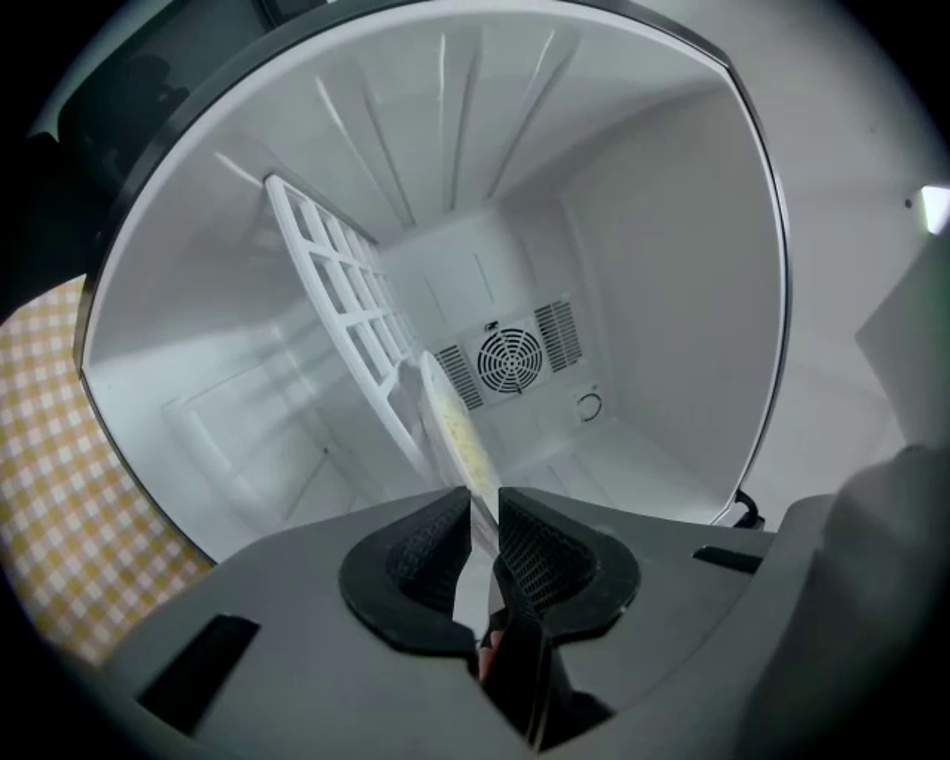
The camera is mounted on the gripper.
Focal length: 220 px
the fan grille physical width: 8 centimeters
